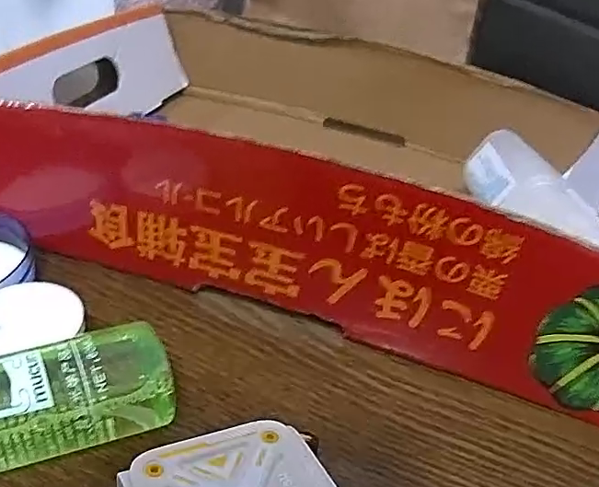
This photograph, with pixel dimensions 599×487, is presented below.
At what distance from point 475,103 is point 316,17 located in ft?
0.536

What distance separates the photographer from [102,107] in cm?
31.5

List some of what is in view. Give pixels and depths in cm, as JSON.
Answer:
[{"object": "white bottle", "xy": [521, 173], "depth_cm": 25.5}]

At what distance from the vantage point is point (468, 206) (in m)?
0.164

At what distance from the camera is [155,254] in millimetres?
209

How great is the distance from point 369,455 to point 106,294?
0.116 m

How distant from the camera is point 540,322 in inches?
6.95

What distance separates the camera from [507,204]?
0.243 m

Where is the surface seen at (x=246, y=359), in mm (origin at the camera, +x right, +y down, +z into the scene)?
(-18, 40, 191)

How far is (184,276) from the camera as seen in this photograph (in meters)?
0.212

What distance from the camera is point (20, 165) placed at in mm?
202

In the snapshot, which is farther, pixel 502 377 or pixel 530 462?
pixel 502 377

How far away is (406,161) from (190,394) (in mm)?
243

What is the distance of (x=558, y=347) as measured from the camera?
17.9 centimetres

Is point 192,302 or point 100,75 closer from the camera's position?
point 192,302

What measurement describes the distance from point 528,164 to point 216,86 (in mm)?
233

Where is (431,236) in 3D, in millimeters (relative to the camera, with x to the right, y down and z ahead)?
(41, -3, 172)

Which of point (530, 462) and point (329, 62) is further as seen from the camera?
point (329, 62)
